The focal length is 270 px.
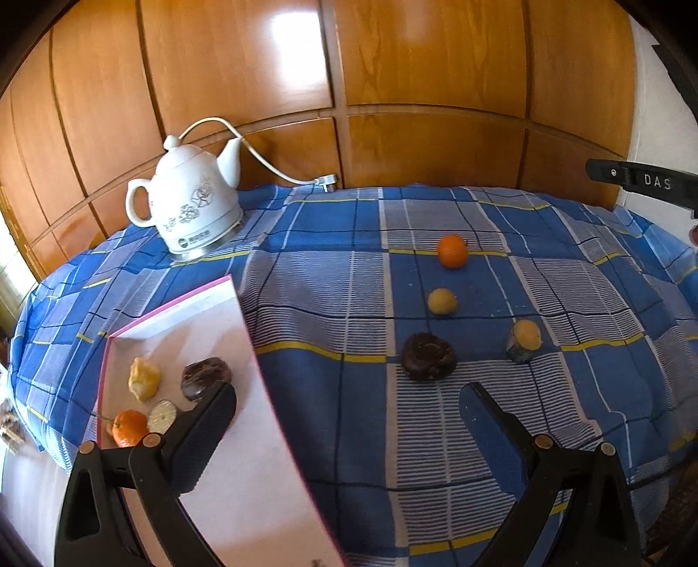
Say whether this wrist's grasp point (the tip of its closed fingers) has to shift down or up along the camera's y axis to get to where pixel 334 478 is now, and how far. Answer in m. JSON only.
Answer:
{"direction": "down", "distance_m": 0.077}

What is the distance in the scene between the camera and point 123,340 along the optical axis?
0.793 feet

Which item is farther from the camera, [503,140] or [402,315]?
[503,140]

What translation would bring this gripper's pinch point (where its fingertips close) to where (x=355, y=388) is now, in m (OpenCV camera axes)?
(0.007, 0.032, 0.075)

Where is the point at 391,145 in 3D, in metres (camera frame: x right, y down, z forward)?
(0.085, -0.301, 0.439)

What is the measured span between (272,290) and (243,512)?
8.51 inches

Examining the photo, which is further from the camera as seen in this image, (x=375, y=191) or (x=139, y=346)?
(x=375, y=191)

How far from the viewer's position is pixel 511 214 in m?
0.38

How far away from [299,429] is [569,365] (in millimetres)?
251

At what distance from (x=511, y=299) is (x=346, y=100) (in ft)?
1.38

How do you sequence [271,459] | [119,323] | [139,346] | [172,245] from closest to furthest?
1. [271,459]
2. [139,346]
3. [119,323]
4. [172,245]

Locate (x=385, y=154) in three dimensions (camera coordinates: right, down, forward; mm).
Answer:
(74, -287, 454)

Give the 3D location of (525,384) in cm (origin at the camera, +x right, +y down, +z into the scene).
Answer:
(15.4, 6.9, 18.8)

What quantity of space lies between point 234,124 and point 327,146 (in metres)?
0.20

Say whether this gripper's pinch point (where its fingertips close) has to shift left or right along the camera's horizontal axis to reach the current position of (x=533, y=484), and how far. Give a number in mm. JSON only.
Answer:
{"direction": "right", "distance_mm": 48}

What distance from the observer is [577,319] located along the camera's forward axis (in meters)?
0.22

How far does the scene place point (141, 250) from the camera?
1.325ft

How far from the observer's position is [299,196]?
1.539ft

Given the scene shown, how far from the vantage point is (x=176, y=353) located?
24.0 cm

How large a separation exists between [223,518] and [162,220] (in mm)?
391

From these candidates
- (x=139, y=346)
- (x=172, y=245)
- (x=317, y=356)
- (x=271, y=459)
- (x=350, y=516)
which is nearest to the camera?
(x=350, y=516)

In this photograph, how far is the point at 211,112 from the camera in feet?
1.24

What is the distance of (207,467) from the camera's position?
0.16 meters

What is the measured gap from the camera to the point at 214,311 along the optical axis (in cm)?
27.7

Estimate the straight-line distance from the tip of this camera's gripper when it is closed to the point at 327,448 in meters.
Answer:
0.07

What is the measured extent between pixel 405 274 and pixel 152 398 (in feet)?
1.00

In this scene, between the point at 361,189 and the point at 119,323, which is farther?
the point at 361,189
